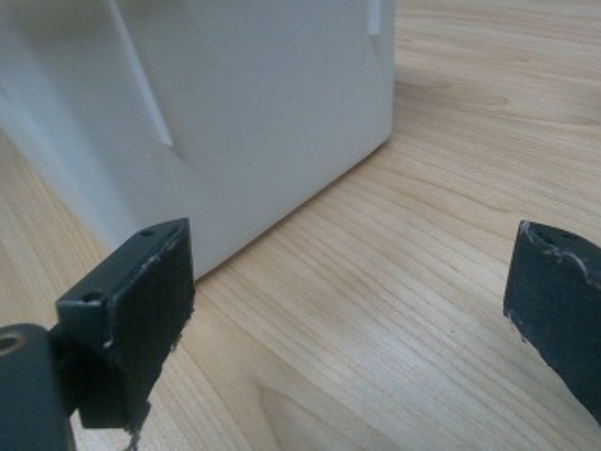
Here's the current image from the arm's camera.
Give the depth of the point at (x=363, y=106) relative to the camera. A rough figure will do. Approximately 196 millimetres
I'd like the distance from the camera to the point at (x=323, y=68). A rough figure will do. Approximately 167 millimetres
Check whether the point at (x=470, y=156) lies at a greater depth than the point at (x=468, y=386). Yes
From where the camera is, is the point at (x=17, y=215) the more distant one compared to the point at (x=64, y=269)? Yes
